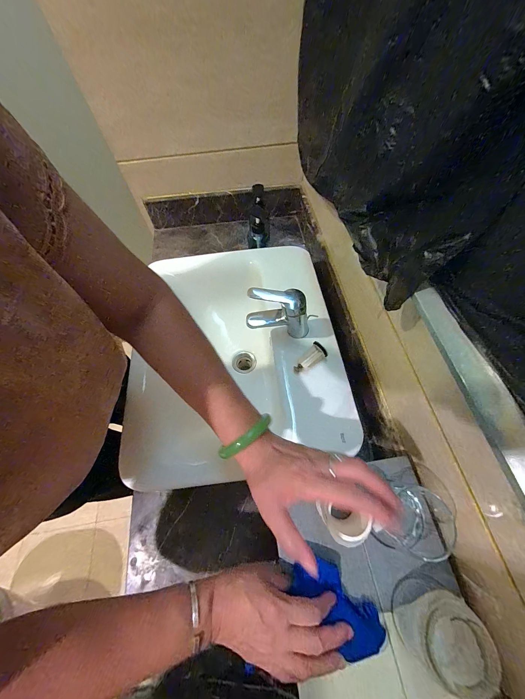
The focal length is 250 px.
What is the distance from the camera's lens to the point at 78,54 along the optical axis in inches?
20.78

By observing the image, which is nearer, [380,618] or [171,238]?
[380,618]

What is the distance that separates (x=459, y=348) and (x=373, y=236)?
169mm

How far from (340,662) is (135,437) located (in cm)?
41.8

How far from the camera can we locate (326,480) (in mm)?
234

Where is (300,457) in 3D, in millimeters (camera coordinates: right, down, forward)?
(40, 115, 262)

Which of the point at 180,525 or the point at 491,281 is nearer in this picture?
the point at 491,281

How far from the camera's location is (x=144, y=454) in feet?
1.472

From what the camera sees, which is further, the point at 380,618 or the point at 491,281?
the point at 380,618

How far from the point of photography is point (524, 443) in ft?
0.673

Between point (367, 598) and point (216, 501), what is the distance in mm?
281

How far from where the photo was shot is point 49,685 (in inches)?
8.17

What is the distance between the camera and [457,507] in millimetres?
317

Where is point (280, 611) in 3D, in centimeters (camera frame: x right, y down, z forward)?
(2.0, 29.2, 27.4)

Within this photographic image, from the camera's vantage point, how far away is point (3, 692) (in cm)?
19.4

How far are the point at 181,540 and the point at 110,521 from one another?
2.778 feet

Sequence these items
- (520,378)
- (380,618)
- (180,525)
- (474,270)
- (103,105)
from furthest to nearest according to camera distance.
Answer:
(103,105) → (180,525) → (380,618) → (474,270) → (520,378)

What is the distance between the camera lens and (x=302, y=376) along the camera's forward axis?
484 mm

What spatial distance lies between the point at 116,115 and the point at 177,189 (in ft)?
0.686

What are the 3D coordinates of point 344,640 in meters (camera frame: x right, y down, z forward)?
(0.093, 0.330, 0.280)

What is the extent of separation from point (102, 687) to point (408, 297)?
495mm

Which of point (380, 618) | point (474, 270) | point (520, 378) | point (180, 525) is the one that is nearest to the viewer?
point (520, 378)

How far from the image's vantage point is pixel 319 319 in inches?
21.66
